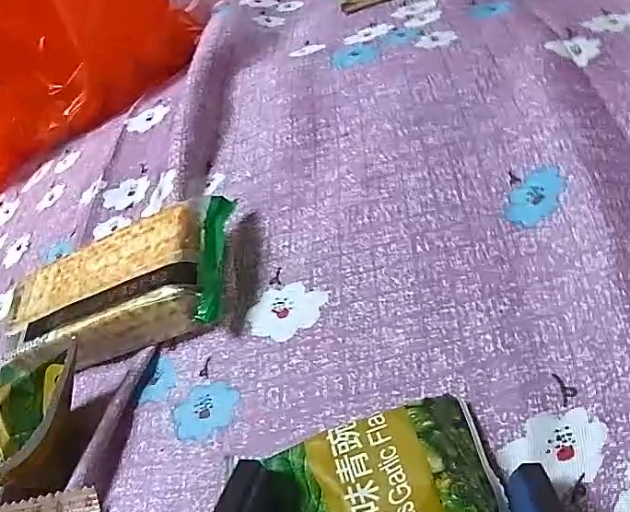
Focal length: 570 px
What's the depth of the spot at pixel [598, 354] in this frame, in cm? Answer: About 12.9 cm from the camera.
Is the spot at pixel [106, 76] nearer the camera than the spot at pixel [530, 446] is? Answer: No.
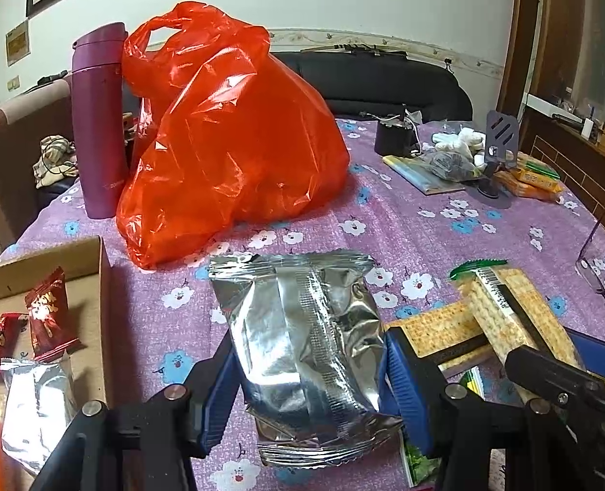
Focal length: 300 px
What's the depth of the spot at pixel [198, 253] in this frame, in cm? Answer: About 26.0 cm from the camera.
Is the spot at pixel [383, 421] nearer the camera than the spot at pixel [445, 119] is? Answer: Yes.
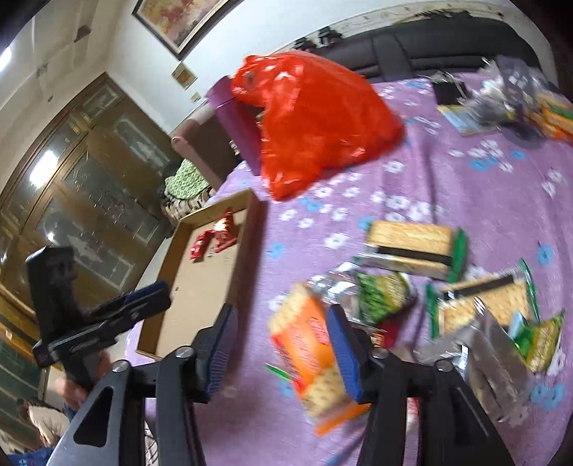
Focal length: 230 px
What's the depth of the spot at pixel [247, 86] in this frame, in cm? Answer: About 34.1 cm from the camera.
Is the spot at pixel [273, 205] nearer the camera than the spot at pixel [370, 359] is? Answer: No.
